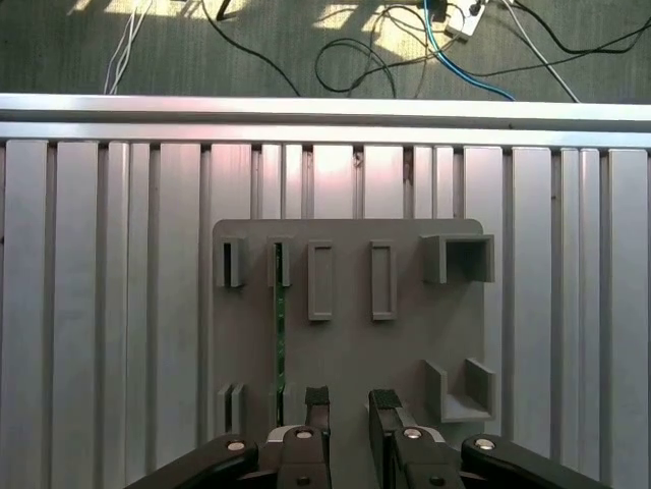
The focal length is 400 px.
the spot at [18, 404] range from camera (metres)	0.304
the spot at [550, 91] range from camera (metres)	1.181
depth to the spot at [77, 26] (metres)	1.153
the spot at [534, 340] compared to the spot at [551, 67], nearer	spot at [534, 340]
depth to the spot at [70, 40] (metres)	1.152
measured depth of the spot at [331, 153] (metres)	0.316
